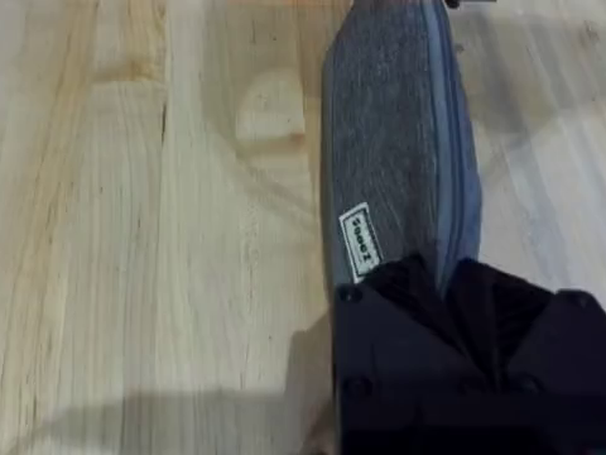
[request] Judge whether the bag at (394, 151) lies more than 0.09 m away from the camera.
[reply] yes
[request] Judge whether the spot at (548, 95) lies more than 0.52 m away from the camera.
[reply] no
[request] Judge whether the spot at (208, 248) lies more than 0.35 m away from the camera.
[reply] no
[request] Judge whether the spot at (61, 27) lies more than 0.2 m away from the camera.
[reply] yes
